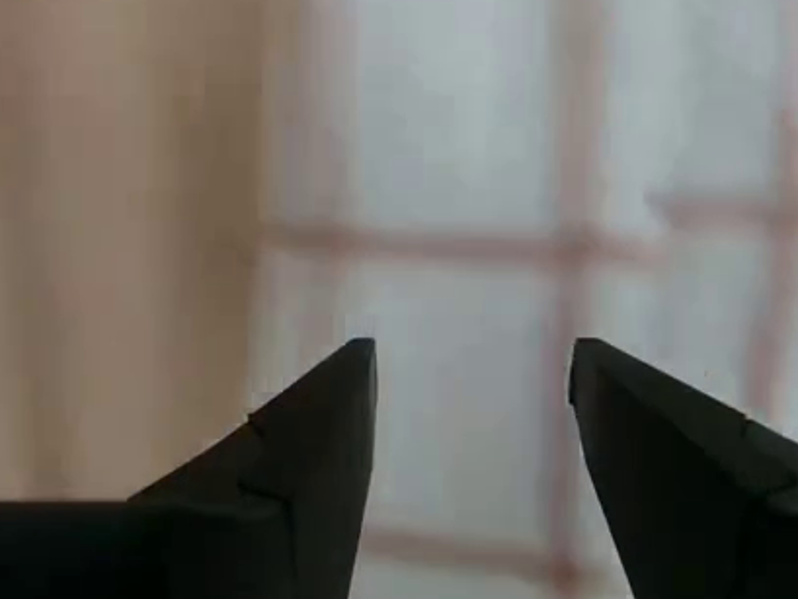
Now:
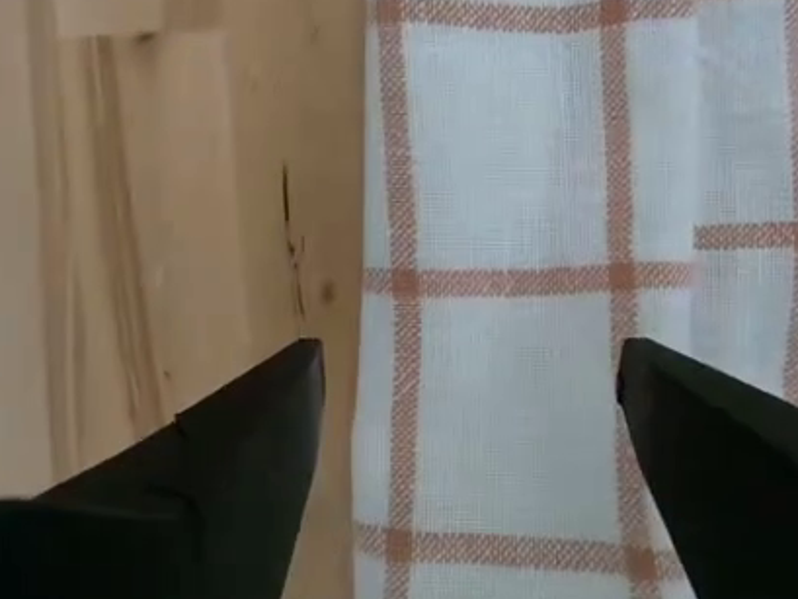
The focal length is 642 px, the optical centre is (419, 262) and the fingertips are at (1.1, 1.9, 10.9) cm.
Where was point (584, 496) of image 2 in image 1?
[515, 498]
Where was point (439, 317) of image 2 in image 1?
[360, 289]
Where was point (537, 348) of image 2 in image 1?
[468, 328]
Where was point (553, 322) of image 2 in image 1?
[488, 300]
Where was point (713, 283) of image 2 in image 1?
[676, 259]
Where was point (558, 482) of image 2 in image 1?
[485, 481]
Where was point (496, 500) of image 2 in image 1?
[420, 497]
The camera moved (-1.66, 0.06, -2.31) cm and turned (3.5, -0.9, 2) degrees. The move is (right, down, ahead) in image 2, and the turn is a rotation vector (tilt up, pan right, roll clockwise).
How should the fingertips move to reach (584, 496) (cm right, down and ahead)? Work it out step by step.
In image 1: (515, 498)
Lens distortion: small
With the camera's turn undone = (515, 498) rotated by (-3.5, 0.9, -2) degrees = (537, 540)
Shift in x = 537 - 584 = -47 px
Pixels from centre = 537 - 419 = 118 px
Depth = (focal length * move right - pixels from centre * move ahead) / shift = (642 * (-1.66) - 118 * (-2.31)) / (-47) = (-1065.72 - (-272.58)) / (-47) = -793.14 / (-47) = 16.9 cm
Right of the camera = (x - centre x) * depth / focal length = (584 - 419) * 16.9 / 642 = 4.3 cm
Down from the camera = (y - centre y) * depth / focal length = (496 - 262) * 16.9 / 642 = 6.2 cm
Offset = (right, down, depth) - fingertips = (4.3, 6.2, 16.9) - (1.1, 1.9, 10.9) = (3.2, 4.3, 6.0) cm
Between the fingers? no
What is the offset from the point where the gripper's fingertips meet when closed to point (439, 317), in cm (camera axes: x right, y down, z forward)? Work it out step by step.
In image 1: (360, 289)
Lens distortion: small
With the camera's turn undone = (360, 289) rotated by (-3.5, 0.9, -2) degrees = (372, 330)
Shift in x = 372 - 439 = -67 px
Pixels from centre = 372 - 419 = -47 px
Depth = (focal length * move right - pixels from centre * move ahead) / shift = (642 * (-1.66) - (-47) * (-2.31)) / (-67) = (-1065.72 - 108.57) / (-67) = -1174.29 / (-67) = 17.5 cm
Right of the camera = (x - centre x) * depth / focal length = (439 - 419) * 17.5 / 642 = 0.5 cm
Down from the camera = (y - centre y) * depth / focal length = (317 - 262) * 17.5 / 642 = 1.5 cm
Offset = (right, down, depth) - fingertips = (0.5, 1.5, 17.5) - (1.1, 1.9, 10.9) = (-0.6, -0.4, 6.6) cm
Between the fingers? no
